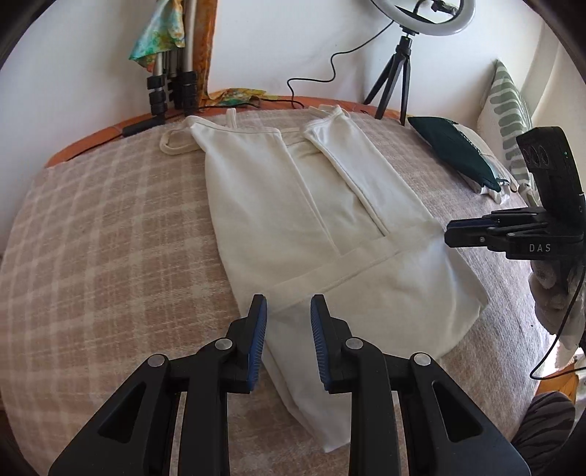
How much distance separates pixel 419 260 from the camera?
0.164 m

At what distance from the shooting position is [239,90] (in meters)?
0.323

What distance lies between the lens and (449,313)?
0.141m

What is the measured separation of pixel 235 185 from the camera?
0.593 ft

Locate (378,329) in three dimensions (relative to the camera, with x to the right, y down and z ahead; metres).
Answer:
(0.058, 0.056, 0.128)

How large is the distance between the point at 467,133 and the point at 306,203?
0.492 m

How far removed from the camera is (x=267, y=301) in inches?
5.23

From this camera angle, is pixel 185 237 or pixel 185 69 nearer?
pixel 185 237

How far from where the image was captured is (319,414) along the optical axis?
9.8 cm

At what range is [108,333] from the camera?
4.23 inches

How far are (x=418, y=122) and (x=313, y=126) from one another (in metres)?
0.255

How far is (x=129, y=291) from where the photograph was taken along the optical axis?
12.8cm

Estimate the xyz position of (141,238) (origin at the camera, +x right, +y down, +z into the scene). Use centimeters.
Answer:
(-11.9, -0.3, 15.3)

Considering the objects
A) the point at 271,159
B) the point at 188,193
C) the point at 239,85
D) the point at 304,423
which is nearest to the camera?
the point at 304,423

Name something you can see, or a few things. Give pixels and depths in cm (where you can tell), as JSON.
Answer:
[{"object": "small black tripod", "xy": [391, 80], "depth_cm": 31.9}, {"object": "green-striped pillow", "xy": [509, 106]}, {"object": "checked blanket", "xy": [110, 227], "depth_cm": 15.3}]

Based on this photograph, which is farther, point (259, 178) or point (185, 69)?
point (185, 69)

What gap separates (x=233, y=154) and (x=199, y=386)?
0.642ft

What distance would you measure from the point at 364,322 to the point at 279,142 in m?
0.189
